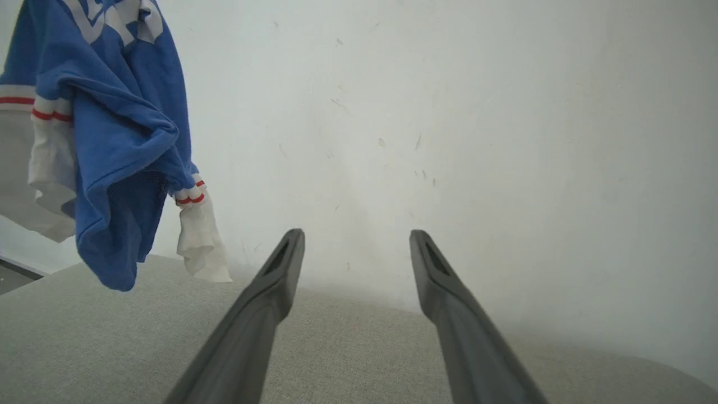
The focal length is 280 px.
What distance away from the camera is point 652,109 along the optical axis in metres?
0.35

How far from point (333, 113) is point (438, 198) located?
23.6 cm

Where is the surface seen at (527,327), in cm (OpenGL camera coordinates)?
(30.4, -22.5, -48.4)

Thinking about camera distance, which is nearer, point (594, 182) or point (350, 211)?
point (594, 182)

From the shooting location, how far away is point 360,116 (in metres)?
0.47

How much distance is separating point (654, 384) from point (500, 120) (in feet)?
1.25

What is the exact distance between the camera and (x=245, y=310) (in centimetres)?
7.3

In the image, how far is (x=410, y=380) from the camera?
0.976 ft

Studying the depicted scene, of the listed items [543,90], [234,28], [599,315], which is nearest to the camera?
[543,90]

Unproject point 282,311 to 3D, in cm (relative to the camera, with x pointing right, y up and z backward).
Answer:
(-2.3, -3.4, -8.6)

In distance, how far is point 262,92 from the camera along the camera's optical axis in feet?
1.71

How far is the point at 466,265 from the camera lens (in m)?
0.49

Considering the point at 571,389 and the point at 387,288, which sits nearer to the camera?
the point at 571,389

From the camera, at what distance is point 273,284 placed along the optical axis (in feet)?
0.27

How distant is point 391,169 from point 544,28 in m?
0.29

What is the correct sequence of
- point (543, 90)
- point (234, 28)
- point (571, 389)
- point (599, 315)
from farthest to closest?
point (234, 28), point (599, 315), point (543, 90), point (571, 389)

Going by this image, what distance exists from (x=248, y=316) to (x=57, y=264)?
141.6 centimetres

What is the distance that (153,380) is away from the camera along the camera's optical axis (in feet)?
0.91

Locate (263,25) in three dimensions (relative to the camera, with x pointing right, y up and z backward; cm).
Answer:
(-16.4, 31.1, -48.6)

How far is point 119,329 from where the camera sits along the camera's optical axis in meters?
0.35

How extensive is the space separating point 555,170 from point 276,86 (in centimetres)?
48.1

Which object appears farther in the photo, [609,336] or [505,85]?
[609,336]

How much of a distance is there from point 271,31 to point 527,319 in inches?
26.76
